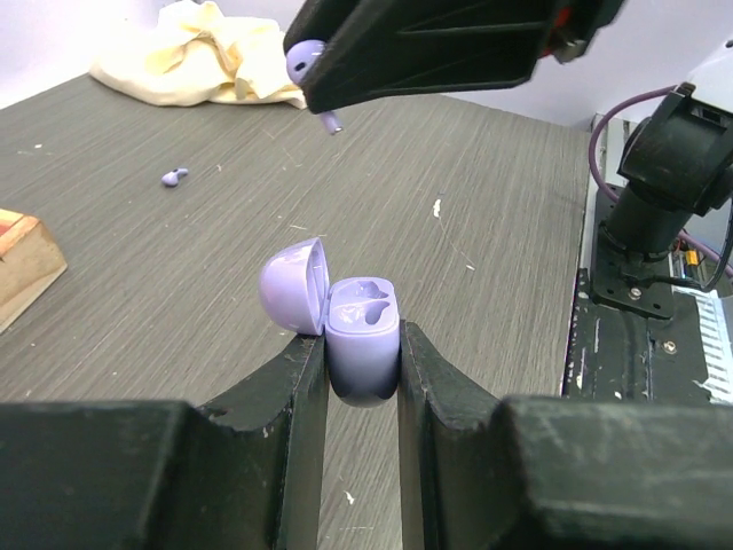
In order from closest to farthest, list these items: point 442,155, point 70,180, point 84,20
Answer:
1. point 70,180
2. point 442,155
3. point 84,20

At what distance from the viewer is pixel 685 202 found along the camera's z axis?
36.5 centimetres

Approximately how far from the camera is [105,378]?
0.314 meters

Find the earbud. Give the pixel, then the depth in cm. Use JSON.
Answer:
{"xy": [307, 63], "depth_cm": 14.7}

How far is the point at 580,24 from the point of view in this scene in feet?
0.474

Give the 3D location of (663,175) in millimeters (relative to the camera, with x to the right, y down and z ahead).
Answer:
(244, -83, 364)

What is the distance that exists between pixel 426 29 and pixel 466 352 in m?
0.261

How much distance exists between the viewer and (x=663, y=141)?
0.359m

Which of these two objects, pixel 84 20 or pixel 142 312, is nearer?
pixel 142 312

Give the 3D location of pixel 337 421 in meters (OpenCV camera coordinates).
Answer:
(-0.020, 0.098, 0.305)

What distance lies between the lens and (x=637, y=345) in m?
0.367

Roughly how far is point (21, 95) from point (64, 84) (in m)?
0.055

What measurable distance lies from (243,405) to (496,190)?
483 mm

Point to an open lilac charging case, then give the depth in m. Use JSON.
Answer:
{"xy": [363, 332], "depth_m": 0.112}

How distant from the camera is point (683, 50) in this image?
0.589m

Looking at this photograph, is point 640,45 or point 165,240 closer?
point 165,240

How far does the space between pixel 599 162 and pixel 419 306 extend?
36.6 cm

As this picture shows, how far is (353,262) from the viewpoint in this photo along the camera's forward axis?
0.413 metres

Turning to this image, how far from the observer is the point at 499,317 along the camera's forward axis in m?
0.379
